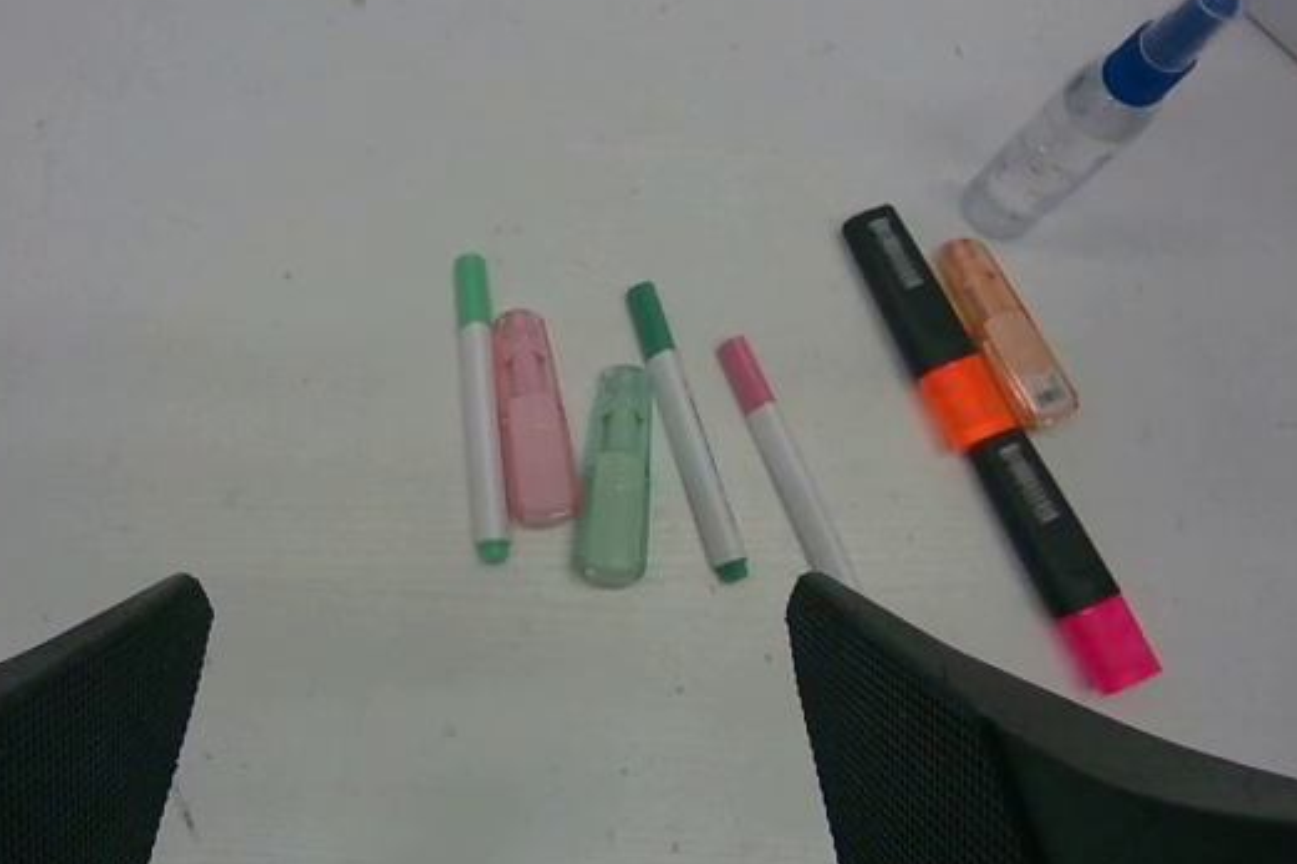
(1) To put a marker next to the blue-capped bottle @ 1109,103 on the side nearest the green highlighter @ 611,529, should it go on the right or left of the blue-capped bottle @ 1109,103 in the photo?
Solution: Left
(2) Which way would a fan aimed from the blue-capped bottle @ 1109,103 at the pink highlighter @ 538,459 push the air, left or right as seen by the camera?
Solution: Left
